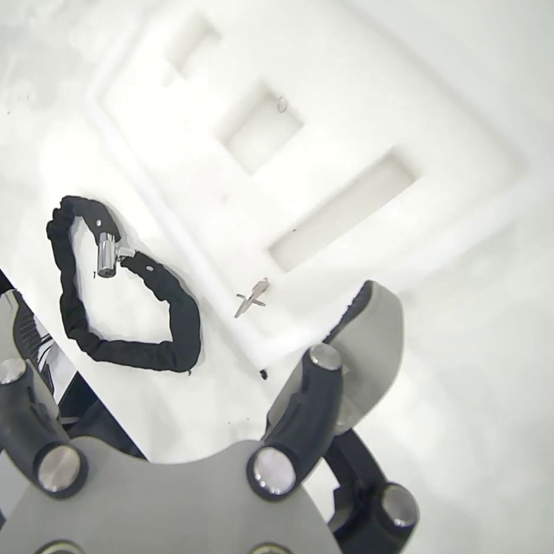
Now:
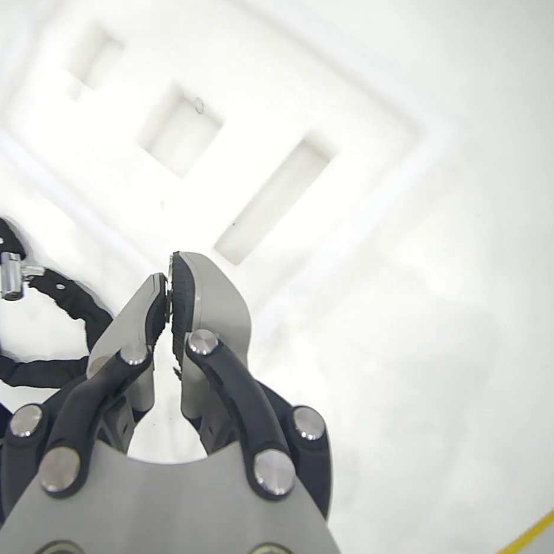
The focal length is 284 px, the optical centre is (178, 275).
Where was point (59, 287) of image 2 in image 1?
[149, 268]
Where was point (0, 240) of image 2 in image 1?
[99, 223]
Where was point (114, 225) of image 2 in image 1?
[209, 206]
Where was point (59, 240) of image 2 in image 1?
[151, 224]
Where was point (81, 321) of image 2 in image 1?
[166, 303]
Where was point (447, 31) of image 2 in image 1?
out of view
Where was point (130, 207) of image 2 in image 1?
[227, 187]
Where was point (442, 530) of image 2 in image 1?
out of view
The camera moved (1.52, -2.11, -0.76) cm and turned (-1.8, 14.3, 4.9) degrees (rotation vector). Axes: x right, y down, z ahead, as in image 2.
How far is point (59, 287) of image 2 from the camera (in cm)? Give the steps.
Same point in image 1: (149, 268)
Lens distortion: small
With the camera's turn undone = (149, 268) rotated by (1.8, -14.3, -4.9) degrees = (73, 264)
Disparity in y = 264 - 287 = -23 px
Pixels from centre = 264 - 275 = -11 px
Depth = (focal length · move down - pixels from centre · move ahead) / disparity = (284 · (-2.11) - (-11) · (-0.76)) / (-23) = (-599.24 - 8.36) / (-23) = -607.6 / (-23) = 26.4 cm
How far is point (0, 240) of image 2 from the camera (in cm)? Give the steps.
Same point in image 1: (99, 223)
Lens distortion: small
With the camera's turn undone = (99, 223) rotated by (1.8, -14.3, -4.9) degrees = (9, 218)
Disparity in y = 218 - 240 = -22 px
Pixels from centre = 218 - 275 = -57 px
Depth = (focal length · move down - pixels from centre · move ahead) / disparity = (284 · (-2.11) - (-57) · (-0.76)) / (-22) = (-599.24 - 43.32) / (-22) = -642.56 / (-22) = 29.2 cm
